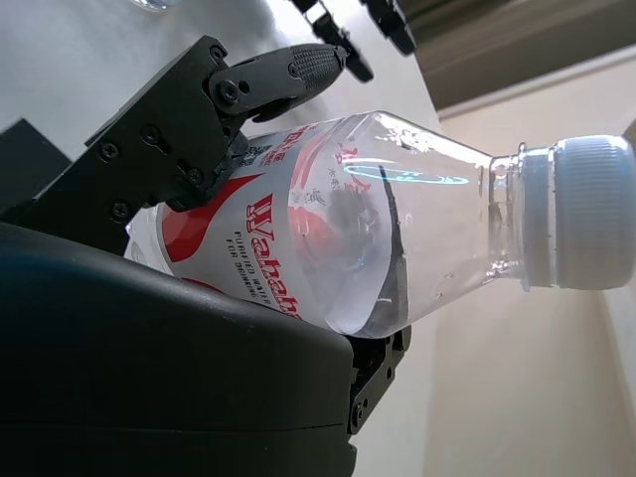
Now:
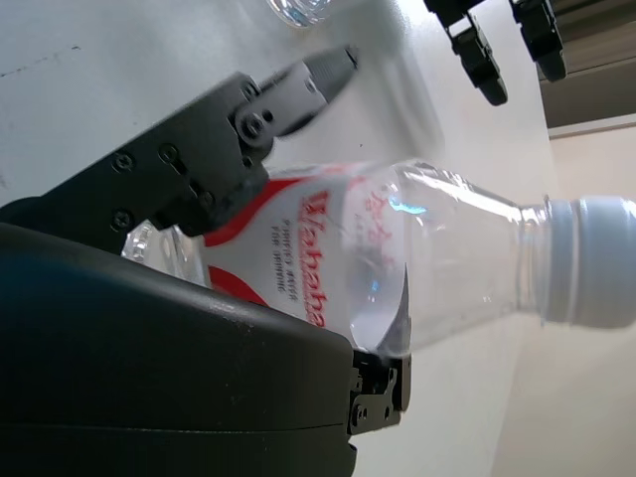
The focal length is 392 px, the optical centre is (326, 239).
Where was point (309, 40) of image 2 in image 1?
[166, 23]
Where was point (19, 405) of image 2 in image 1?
on the gripper
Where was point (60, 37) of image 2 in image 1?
out of view
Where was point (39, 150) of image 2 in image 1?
out of view
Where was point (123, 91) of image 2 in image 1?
out of view
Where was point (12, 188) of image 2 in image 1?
out of view
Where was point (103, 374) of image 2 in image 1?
on the gripper
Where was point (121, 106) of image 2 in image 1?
out of view
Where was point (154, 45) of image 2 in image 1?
out of view
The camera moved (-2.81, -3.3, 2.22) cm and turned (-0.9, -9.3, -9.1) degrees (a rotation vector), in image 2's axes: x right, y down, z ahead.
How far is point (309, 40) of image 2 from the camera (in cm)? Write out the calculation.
Match in image 1: (166, 23)
Lens distortion: small
With the camera's turn undone = (166, 23) rotated by (0.9, 9.3, 9.1) degrees = (269, 8)
Parallax in x = 269 − 309 = -40 px
Pixels from centre = 269 − 326 = -57 px
Depth = (focal length × move right − pixels from centre × move ahead) ÷ parallax = (392 × (-2.81) − (-57) × 2.22) ÷ (-40) = (-1101.52 − (-126.54)) ÷ (-40) = -974.98 ÷ (-40) = 24.4 cm
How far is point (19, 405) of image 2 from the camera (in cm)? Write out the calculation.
Match in image 1: it moves with the camera, so can't triangulate
Depth ≈ 4.5 cm
